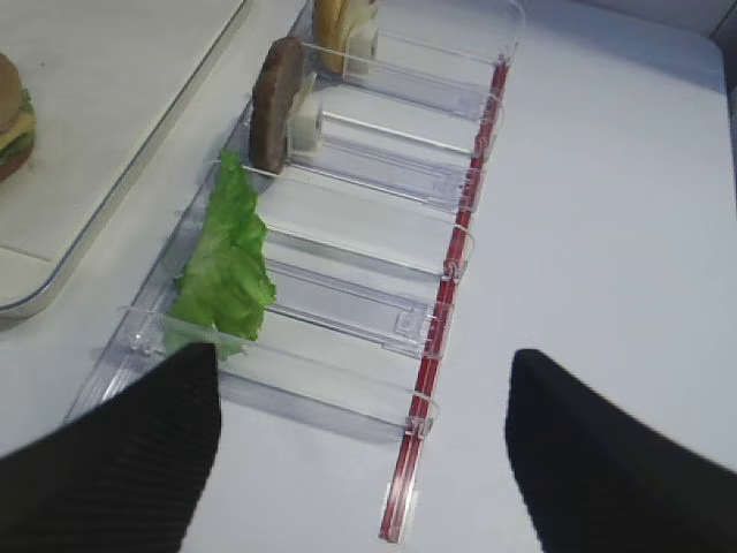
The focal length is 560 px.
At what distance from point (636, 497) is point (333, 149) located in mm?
382

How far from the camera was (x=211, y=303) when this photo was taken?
0.299 meters

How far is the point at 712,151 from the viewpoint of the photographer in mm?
469

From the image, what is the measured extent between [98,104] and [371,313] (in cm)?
26.3

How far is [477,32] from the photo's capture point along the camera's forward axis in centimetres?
52.1

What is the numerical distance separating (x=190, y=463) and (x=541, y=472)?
0.211 ft

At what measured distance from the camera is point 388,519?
0.967 feet

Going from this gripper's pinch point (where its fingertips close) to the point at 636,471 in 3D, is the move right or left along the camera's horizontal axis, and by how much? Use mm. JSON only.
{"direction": "right", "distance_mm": 34}

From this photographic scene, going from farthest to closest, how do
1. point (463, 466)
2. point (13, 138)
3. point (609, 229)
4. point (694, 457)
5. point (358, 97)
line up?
point (358, 97), point (609, 229), point (13, 138), point (463, 466), point (694, 457)

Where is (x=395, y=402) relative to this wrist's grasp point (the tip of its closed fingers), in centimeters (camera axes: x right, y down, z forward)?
(1.4, 5.9, 20.6)

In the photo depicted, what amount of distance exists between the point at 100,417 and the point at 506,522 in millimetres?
270

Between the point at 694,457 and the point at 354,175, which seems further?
the point at 354,175

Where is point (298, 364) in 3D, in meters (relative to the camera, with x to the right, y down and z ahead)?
(-0.043, 0.063, 0.335)

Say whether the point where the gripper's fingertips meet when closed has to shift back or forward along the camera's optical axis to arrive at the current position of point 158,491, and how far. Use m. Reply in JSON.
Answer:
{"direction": "back", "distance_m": 0.032}

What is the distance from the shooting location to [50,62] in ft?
1.456

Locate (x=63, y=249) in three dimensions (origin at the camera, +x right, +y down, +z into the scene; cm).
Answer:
(-19.3, -0.6, 35.6)

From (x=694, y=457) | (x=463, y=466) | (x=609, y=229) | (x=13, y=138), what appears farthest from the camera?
(x=609, y=229)

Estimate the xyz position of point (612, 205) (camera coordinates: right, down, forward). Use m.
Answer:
(0.181, -0.040, 0.427)

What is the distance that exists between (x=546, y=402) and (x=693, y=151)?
1.477 feet

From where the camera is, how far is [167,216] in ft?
1.254

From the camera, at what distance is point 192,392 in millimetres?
103

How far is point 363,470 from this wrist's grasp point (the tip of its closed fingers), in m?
0.205

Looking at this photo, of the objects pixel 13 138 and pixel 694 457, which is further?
pixel 13 138

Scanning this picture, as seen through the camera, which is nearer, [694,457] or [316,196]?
[694,457]

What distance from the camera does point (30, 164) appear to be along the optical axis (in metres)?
0.390

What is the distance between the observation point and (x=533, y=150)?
44.9 centimetres

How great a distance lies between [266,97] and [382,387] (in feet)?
0.600
